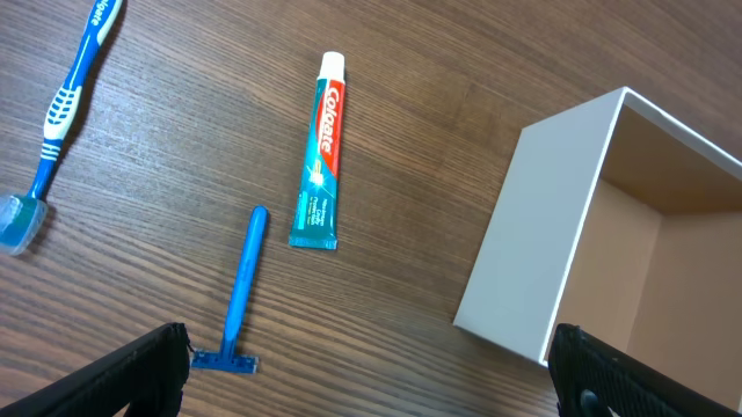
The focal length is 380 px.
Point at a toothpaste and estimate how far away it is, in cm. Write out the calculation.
Location: (313, 233)
Endpoints: (312, 247), (322, 59)
Span in pixels = sqrt((322 - 312)^2 + (247 - 59)^2) = 188 px
Physical span: about 13.8 cm
Distance from the camera = focal length * physical span / span in pixels = 380 * 13.8 / 188 = 27.9 cm
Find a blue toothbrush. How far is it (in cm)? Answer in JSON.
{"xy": [24, 209], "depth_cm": 22.1}
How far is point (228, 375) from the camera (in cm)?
25.6
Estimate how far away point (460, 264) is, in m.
0.311
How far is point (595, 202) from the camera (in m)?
0.353
